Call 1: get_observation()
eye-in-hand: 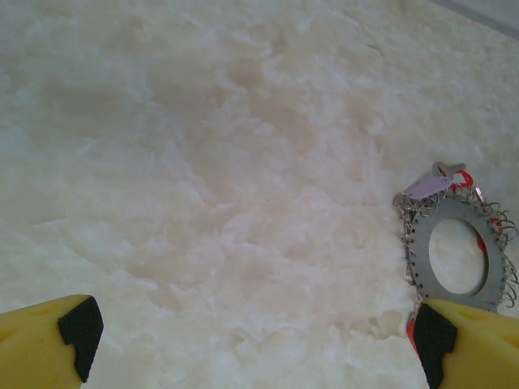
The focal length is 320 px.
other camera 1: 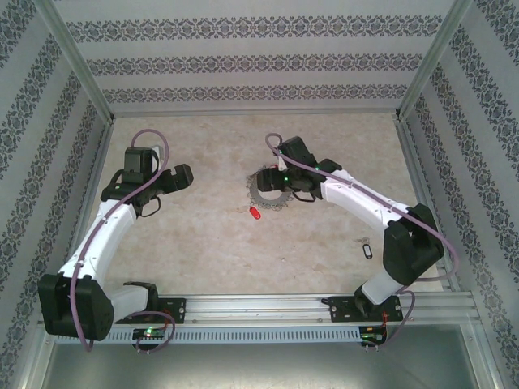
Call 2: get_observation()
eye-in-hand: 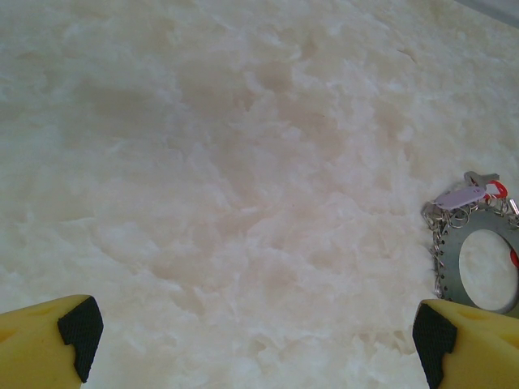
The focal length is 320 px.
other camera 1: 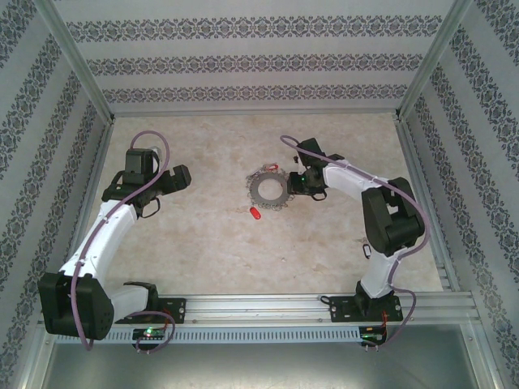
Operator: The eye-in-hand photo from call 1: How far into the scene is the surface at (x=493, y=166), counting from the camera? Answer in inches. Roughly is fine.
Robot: 16 inches from the camera.
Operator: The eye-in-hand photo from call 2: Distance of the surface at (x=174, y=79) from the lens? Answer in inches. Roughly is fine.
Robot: Maybe 11 inches.
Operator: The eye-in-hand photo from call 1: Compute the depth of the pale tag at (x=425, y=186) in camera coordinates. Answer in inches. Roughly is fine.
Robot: The depth is 14 inches.
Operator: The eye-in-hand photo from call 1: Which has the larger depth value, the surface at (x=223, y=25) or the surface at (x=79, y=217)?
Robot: The surface at (x=223, y=25) sits farther back.
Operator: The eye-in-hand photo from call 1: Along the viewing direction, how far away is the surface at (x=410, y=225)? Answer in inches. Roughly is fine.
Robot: It's 13 inches away.
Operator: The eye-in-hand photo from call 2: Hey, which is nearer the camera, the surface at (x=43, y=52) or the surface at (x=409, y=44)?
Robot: The surface at (x=43, y=52), I think.
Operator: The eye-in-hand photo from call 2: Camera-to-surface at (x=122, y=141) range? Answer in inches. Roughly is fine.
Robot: That's 10 inches.
